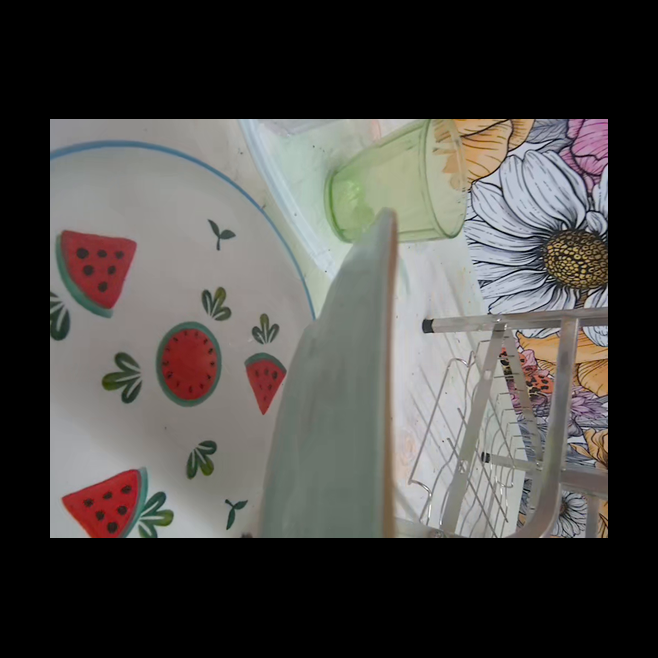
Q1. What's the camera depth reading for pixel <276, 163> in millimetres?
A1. approx. 271 mm

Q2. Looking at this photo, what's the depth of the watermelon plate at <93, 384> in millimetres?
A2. approx. 148 mm

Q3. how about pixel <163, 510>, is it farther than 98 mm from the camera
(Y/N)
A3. Y

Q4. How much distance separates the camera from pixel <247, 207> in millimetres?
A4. approx. 216 mm

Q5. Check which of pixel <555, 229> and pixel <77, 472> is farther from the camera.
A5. pixel <555, 229>

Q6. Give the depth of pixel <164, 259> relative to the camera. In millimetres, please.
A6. approx. 179 mm

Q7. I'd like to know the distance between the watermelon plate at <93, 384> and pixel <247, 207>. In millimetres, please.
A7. approx. 123 mm

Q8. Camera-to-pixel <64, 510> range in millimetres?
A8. approx. 135 mm

